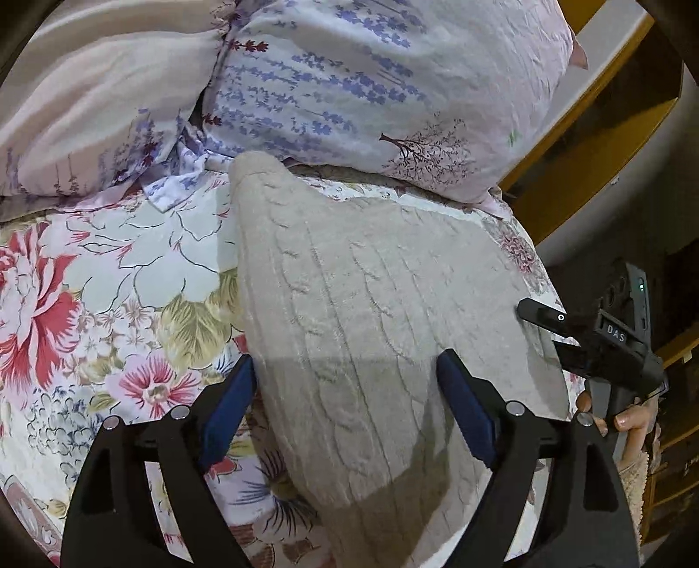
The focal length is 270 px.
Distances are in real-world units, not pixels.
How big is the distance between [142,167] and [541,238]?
167.7cm

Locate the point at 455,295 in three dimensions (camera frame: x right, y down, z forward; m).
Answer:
(0.070, 0.007, 0.167)

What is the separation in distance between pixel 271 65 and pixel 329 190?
0.402ft

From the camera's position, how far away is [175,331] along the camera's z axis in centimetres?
11.7

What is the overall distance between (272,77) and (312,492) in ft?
0.79

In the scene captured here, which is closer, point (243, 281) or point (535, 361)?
point (243, 281)

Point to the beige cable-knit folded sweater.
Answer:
(376, 332)

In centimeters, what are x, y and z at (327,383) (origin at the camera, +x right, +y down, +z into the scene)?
(-0.8, 3.7, 9.6)

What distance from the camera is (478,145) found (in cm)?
24.7

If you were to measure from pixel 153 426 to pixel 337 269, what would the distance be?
0.334ft

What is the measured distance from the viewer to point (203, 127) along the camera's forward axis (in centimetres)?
16.8

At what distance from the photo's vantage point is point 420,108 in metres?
0.20

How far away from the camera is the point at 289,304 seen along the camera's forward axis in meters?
0.11

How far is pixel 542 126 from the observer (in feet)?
0.85

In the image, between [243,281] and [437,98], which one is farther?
[437,98]

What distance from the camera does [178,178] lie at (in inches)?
5.91

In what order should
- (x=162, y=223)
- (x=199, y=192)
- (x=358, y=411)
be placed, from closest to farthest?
(x=358, y=411) → (x=162, y=223) → (x=199, y=192)

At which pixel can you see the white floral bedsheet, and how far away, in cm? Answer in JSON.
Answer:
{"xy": [130, 271], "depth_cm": 11.5}

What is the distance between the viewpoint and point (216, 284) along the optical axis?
14.2 centimetres
